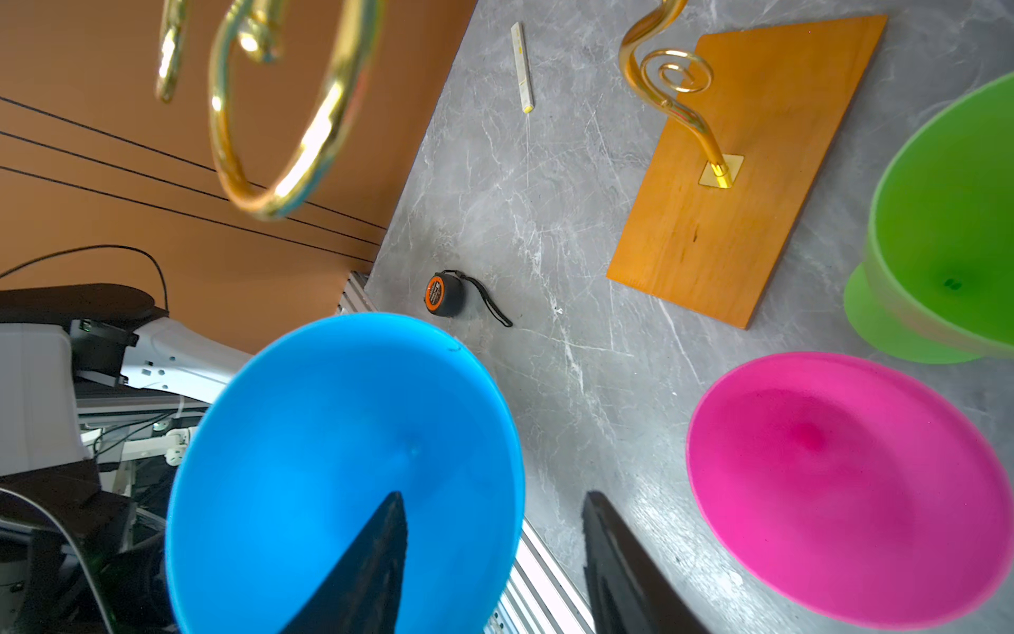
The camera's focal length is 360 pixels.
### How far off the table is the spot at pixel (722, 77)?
0.8 inches.

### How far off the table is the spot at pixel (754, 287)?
0.8 inches.

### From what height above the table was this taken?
13.4 inches.

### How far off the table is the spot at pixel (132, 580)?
12.0 inches.

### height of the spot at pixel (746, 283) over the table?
0.8 inches.

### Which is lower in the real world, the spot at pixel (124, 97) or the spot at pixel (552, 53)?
The spot at pixel (552, 53).

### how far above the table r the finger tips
10.4 inches.

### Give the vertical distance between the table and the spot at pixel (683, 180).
0.8 inches.

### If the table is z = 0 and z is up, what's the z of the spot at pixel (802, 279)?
0.0 inches.

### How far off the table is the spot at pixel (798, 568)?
5.9 inches.

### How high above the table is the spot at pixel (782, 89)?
0.8 inches.

